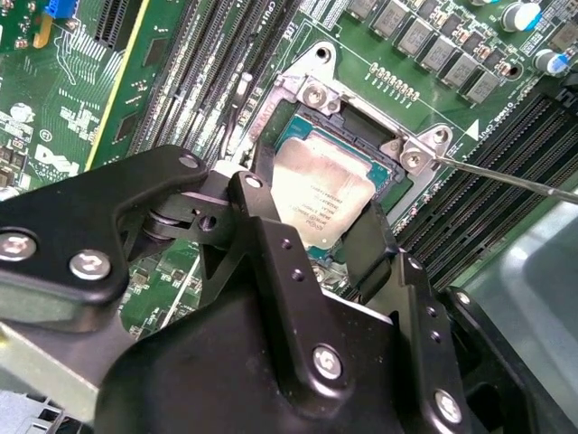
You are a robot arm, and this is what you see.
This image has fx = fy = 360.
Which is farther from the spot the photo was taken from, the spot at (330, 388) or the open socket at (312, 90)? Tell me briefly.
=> The open socket at (312, 90) is the farther one.
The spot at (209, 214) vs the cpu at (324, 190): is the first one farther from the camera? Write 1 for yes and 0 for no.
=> 0
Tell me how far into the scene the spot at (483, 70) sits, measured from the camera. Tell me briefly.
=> Looks like 12.6 cm.
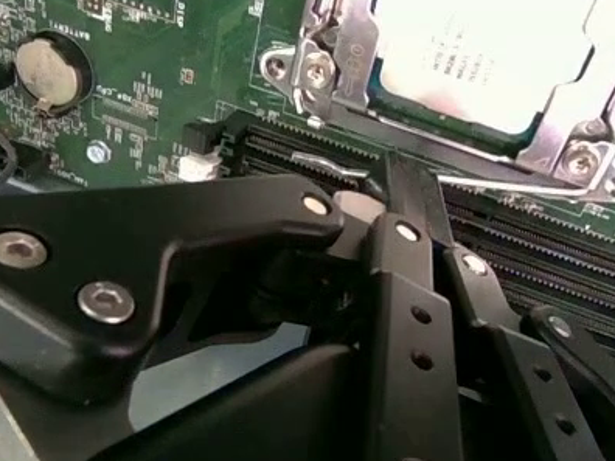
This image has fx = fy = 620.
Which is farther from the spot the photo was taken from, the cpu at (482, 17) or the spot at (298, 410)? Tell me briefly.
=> The cpu at (482, 17) is the farther one.
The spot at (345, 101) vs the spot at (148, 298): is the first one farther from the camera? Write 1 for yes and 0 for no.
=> 1
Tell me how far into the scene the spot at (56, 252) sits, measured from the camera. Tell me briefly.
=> Looks like 8.0 cm.
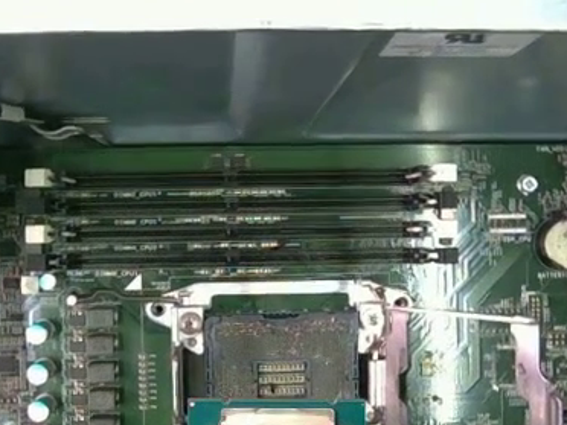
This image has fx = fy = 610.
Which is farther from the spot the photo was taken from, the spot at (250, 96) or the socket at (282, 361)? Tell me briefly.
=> The socket at (282, 361) is the farther one.
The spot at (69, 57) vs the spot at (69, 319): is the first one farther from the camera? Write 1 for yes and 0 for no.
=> 0
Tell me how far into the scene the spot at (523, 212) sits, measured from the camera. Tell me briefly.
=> Looks like 24.8 cm.
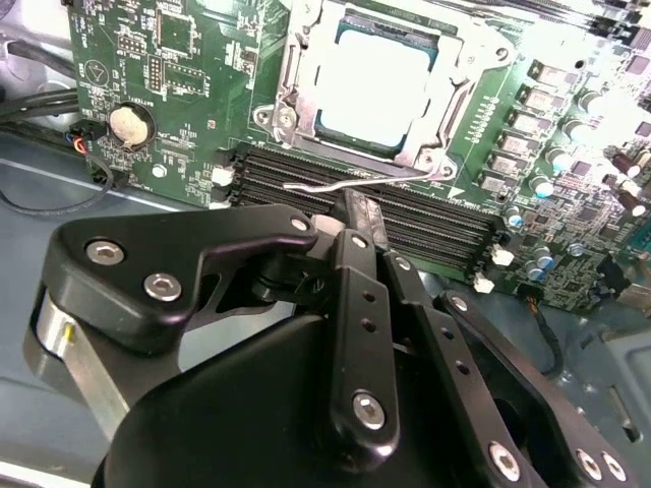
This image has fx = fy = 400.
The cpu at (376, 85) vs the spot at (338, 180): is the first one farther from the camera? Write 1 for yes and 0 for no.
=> 0
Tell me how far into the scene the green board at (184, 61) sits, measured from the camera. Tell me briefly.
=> Looks like 18.9 cm.
